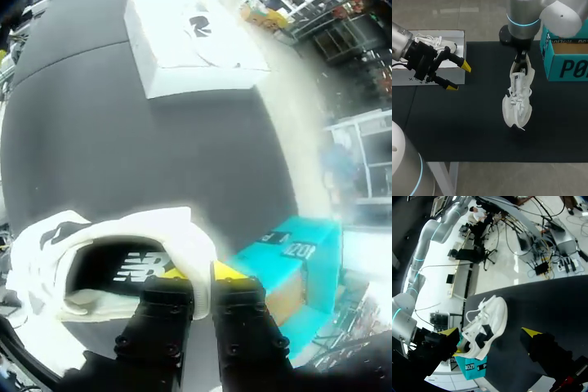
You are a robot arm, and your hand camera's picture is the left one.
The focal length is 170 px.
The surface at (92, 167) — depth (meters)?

about 0.274 m

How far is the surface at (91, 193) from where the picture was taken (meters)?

about 0.273 m

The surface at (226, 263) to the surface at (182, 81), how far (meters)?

about 0.390 m

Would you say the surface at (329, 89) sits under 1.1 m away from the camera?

no

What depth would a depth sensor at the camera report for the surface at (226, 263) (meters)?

about 0.352 m

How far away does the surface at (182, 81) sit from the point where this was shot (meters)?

about 0.288 m

